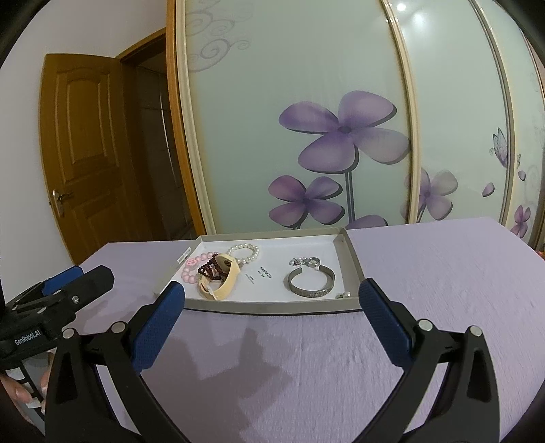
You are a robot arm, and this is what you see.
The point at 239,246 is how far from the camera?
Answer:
It's roughly 0.409 m from the lens.
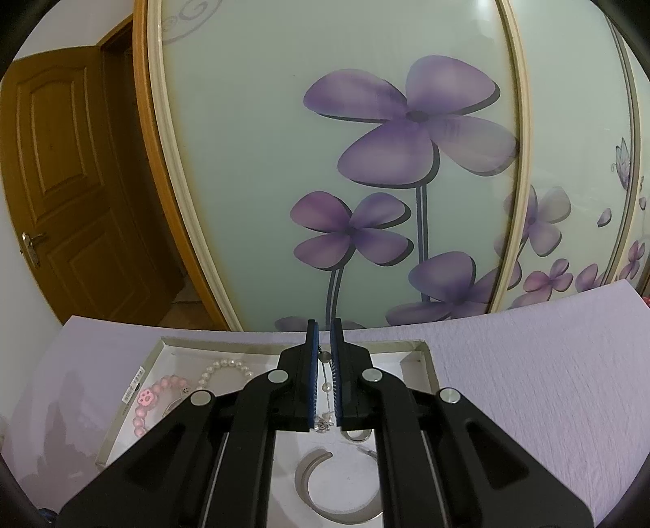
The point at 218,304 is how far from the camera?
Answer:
It's roughly 0.692 m from the lens.
